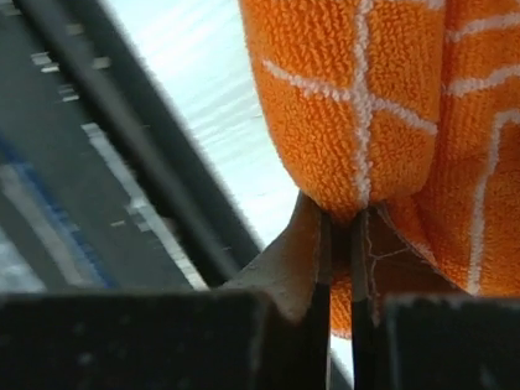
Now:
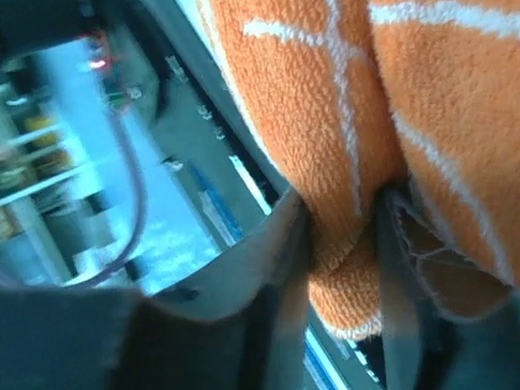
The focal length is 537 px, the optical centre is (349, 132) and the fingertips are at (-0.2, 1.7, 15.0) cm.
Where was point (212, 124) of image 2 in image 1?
[56, 79]
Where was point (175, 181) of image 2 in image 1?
out of view
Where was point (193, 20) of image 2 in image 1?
out of view
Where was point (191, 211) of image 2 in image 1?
out of view
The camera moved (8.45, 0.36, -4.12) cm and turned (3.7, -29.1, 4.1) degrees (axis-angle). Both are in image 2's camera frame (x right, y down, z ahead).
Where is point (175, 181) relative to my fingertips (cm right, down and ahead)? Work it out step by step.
In image 1: out of view, so can't triangulate
Depth ≈ 38.5 cm
Right of the camera = (x − centre x) × depth ÷ focal length = (175 − 349) × 38.5 ÷ 537 = -12.5 cm
Down from the camera = (y − centre y) × depth ÷ focal length = (181 − 132) × 38.5 ÷ 537 = 3.5 cm
Offset = (right, down, depth) − fingertips = (-12.5, 3.5, 38.5) − (-0.2, 1.7, 15.0) = (-12.3, 1.8, 23.5) cm
Is that point where the fingertips would close? no
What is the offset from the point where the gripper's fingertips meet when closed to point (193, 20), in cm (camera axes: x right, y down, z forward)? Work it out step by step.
In image 1: out of view, so can't triangulate
Depth ≈ 26.5 cm
Right of the camera = (x − centre x) × depth ÷ focal length = (193 − 349) × 26.5 ÷ 537 = -7.7 cm
Down from the camera = (y − centre y) × depth ÷ focal length = (20 − 132) × 26.5 ÷ 537 = -5.5 cm
Offset = (right, down, depth) − fingertips = (-7.7, -5.5, 26.5) − (-0.2, 1.7, 15.0) = (-7.5, -7.2, 11.5) cm
Is that point where the fingertips would close? no
